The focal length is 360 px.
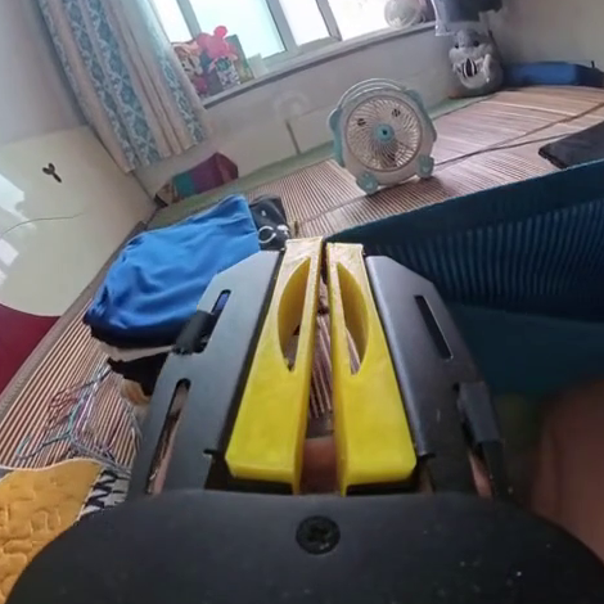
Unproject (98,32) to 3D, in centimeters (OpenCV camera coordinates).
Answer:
(-124.4, -153.6, 156.8)

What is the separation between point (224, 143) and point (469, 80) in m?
1.57

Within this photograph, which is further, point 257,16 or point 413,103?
point 257,16

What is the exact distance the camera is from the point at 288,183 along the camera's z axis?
167.9 cm

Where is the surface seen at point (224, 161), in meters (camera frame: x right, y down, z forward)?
(-0.491, -0.860, 2.109)

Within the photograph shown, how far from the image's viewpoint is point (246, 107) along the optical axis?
198.1cm

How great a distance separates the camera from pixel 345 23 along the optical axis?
6.706 feet

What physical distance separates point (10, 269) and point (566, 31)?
276.1cm

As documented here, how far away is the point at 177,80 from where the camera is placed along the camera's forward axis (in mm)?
1822

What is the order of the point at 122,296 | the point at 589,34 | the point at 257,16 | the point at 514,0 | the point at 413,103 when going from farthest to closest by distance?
the point at 257,16 → the point at 514,0 → the point at 589,34 → the point at 413,103 → the point at 122,296

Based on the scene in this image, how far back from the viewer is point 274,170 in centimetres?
200.0

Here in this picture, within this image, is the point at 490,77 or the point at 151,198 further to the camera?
the point at 151,198

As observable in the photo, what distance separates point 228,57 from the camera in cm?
194.7

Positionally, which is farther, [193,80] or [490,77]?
[193,80]

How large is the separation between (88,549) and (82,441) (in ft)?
2.49

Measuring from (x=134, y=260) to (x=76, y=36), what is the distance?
83.28 inches

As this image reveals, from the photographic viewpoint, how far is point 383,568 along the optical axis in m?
0.05

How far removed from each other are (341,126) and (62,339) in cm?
110.9

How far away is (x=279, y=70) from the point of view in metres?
1.89

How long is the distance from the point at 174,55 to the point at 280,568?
2.38 metres

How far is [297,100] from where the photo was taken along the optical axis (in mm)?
1989

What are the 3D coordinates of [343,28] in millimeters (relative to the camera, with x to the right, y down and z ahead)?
(272, -1889, 2061)

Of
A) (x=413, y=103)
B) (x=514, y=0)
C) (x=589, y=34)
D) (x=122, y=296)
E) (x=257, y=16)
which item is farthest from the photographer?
(x=257, y=16)
